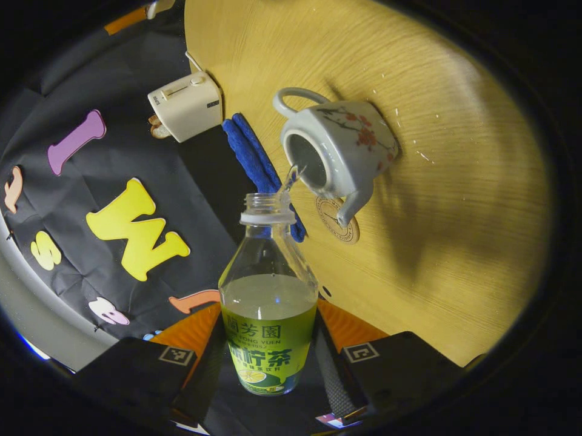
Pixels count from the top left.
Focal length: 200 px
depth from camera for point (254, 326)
Estimated at 3.3 inches.
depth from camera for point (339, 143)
Estimated at 3.3 inches.
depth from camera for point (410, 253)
Estimated at 6.4 inches.
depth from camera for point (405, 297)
Estimated at 7.9 inches.
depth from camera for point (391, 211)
Estimated at 6.4 inches.
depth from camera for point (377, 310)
Estimated at 11.9 inches.
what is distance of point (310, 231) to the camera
It's 16.6 inches away.
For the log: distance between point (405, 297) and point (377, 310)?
I get 5.2 inches.
